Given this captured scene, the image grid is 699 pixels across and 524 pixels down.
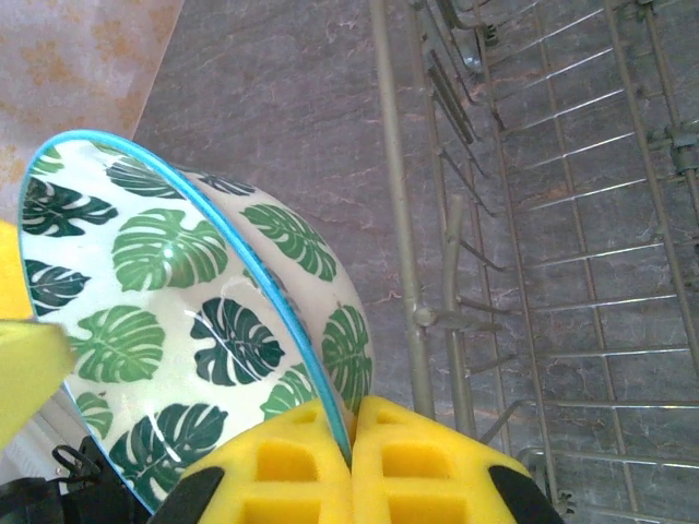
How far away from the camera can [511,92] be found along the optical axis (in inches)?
13.61

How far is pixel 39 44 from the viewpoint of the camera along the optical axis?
53.3 centimetres

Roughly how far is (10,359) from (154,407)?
64mm

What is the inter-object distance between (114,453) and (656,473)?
300mm

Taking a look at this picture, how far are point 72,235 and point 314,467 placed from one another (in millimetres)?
109

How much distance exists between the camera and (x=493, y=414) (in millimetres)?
311

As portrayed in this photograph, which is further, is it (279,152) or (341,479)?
(279,152)

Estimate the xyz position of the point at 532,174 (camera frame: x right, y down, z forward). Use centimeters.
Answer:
(13.7, -6.5, 32.7)

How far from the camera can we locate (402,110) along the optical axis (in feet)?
1.281

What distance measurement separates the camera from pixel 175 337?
0.510ft

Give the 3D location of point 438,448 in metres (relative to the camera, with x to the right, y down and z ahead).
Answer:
(0.014, 0.031, 0.070)

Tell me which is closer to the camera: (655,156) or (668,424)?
(668,424)

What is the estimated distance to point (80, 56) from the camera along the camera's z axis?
572mm

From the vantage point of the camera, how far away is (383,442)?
0.070 m

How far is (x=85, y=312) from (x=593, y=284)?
11.74 inches

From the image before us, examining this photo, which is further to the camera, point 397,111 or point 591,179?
point 591,179

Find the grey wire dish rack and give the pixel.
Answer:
(399, 218)

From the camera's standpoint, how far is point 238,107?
494 mm
